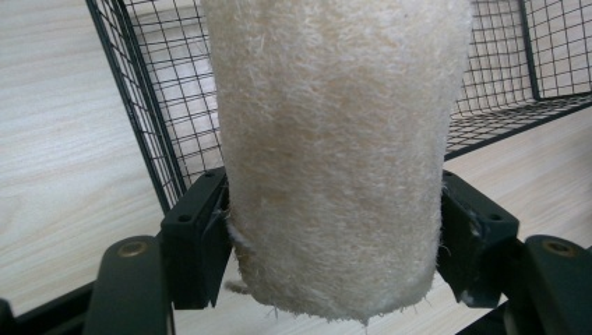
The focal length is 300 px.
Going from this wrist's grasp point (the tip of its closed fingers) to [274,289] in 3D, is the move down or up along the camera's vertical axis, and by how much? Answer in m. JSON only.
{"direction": "down", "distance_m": 0.019}

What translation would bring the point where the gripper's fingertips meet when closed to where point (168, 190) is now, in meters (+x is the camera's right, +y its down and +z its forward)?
(-0.095, 0.008, 0.090)

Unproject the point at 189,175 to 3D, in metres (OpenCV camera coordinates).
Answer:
(-0.075, 0.005, 0.213)

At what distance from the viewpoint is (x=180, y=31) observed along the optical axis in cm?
20.8

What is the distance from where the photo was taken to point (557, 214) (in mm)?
340

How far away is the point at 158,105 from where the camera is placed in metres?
0.203

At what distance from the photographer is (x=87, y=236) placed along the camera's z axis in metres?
0.194

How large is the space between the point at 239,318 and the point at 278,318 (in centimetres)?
3.1

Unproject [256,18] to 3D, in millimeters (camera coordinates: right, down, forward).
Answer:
(-6, -22, 44)

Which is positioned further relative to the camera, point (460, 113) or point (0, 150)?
point (460, 113)

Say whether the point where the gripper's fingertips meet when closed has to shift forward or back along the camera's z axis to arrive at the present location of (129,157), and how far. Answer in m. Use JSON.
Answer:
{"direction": "forward", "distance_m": 0.087}

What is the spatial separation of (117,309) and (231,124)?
35 mm

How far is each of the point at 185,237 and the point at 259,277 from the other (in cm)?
1.8

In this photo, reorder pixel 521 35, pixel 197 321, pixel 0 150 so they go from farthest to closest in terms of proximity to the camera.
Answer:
pixel 521 35 → pixel 197 321 → pixel 0 150

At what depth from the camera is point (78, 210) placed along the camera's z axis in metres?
0.192

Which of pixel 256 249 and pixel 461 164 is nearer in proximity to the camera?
pixel 256 249

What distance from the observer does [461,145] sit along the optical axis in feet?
0.636

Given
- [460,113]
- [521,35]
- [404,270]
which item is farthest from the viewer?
[521,35]

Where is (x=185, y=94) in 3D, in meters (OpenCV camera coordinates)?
(-0.077, -0.051, 0.210)

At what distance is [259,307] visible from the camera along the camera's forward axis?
0.764 ft

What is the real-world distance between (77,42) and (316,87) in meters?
0.211

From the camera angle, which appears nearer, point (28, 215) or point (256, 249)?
point (256, 249)

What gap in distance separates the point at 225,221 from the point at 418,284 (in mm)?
49

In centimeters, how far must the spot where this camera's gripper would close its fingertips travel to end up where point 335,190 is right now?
6.2

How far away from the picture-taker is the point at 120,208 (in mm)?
200

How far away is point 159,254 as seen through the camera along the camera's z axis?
0.208 ft
